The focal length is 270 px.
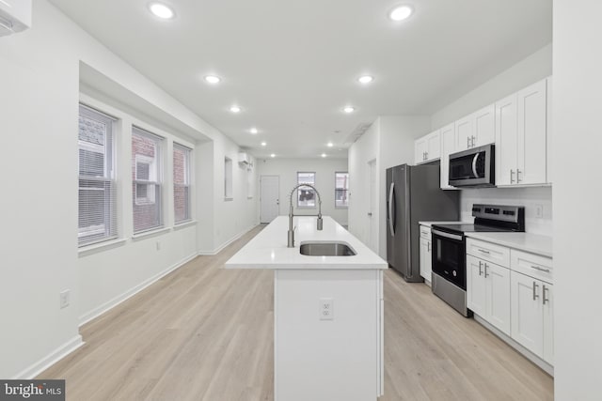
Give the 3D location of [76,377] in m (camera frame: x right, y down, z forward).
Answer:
(-1.51, 1.19, 1.84)

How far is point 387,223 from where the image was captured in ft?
15.1

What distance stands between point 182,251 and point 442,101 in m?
4.83

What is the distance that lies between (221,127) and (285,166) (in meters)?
5.19

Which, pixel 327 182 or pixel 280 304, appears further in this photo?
pixel 327 182

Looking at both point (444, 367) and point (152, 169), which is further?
point (152, 169)

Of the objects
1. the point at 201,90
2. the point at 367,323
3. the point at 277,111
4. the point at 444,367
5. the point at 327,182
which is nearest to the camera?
the point at 367,323

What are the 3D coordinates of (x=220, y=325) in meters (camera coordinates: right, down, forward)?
(-0.76, 1.19, 2.59)

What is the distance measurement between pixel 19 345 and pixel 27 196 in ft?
3.12

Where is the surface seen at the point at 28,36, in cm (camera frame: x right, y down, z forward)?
(-180, -109, 181)

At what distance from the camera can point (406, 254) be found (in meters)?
3.88

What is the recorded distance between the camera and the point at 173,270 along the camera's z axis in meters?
4.41

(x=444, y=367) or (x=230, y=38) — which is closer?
(x=444, y=367)

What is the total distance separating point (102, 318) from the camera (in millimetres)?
2715

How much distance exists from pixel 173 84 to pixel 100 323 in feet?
8.95

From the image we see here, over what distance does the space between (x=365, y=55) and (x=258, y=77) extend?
1.22 meters

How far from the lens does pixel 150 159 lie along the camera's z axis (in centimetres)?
401

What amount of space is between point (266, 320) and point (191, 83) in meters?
2.85

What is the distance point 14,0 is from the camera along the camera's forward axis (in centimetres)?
136

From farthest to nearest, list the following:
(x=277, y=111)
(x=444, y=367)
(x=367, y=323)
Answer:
(x=277, y=111)
(x=444, y=367)
(x=367, y=323)

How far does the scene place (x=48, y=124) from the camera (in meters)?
1.95

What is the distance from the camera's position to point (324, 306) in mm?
1529

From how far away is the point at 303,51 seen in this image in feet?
8.41
